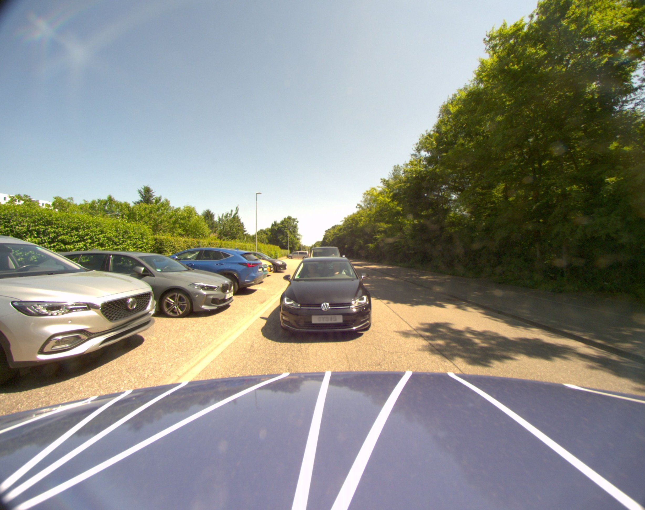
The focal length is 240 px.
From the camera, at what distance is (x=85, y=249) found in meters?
8.58

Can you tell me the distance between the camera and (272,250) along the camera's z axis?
41963mm

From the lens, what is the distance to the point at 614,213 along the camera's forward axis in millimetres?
6907

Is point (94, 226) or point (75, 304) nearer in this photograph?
point (75, 304)

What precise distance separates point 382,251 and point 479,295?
98.2ft

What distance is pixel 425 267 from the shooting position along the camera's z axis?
71.5ft

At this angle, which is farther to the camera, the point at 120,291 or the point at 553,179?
the point at 553,179

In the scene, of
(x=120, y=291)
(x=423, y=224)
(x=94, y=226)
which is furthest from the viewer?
(x=423, y=224)

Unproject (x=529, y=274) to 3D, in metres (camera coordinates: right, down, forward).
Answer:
(11.04, 1.06, 12.37)

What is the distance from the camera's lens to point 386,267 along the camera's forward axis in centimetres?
2648

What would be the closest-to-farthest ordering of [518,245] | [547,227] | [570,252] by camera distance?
[547,227]
[570,252]
[518,245]

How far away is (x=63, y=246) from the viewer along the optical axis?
7880mm

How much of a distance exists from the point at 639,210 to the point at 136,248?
17487 mm

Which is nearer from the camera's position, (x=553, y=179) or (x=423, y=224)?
(x=553, y=179)

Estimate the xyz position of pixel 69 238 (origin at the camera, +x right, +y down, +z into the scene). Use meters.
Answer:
(-8.06, -0.52, 7.86)

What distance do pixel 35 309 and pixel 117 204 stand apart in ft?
53.5

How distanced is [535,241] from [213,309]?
14569 mm

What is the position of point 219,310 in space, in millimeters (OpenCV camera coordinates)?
(-2524, 1355, 6002)

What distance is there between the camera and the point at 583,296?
8.40 m

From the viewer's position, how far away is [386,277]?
17.2m

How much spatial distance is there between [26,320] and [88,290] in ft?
3.27

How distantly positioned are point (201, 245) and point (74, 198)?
28.5 metres

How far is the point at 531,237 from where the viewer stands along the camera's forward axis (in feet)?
40.2
